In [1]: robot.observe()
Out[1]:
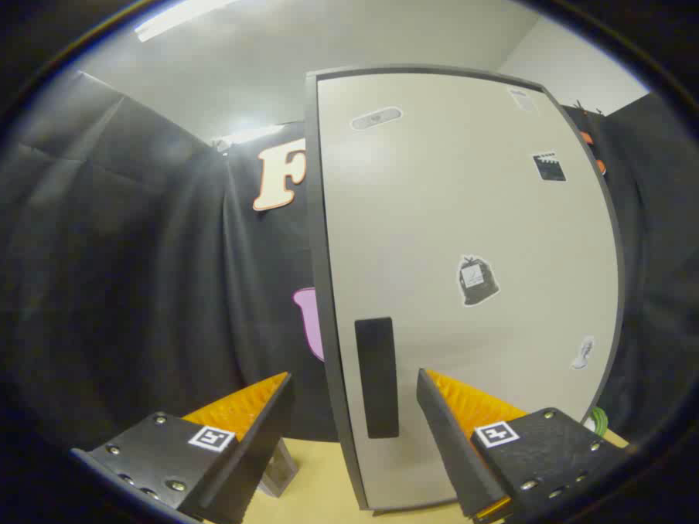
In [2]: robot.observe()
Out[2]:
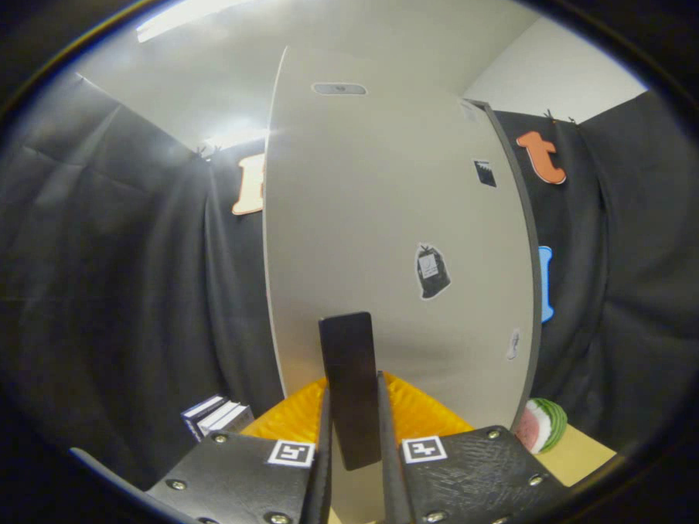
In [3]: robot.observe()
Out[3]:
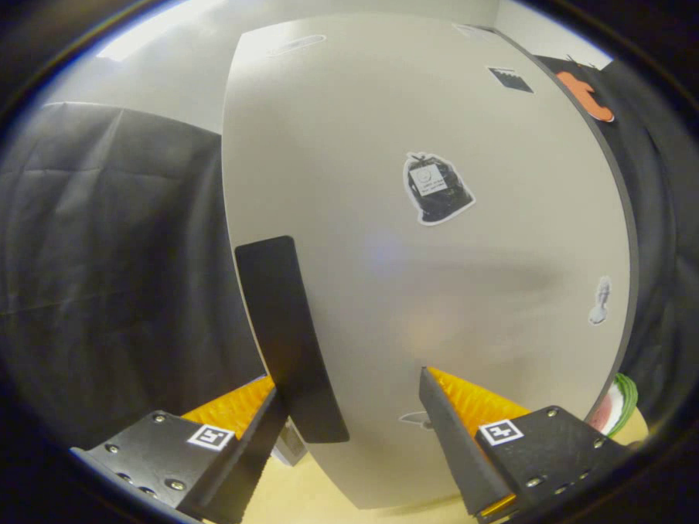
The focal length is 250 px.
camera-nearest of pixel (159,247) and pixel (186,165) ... Pixel (159,247).
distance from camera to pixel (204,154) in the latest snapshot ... 80 cm.
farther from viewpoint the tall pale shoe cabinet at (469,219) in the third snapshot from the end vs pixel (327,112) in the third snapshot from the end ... Pixel (327,112) in the third snapshot from the end.
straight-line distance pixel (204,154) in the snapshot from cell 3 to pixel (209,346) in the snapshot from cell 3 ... 82 cm.
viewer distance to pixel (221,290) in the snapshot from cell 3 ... 81 cm.
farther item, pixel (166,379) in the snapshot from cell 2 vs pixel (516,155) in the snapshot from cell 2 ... Pixel (516,155) in the snapshot from cell 2.
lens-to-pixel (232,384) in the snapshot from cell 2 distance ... 86 cm.
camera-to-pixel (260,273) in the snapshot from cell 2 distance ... 91 cm.
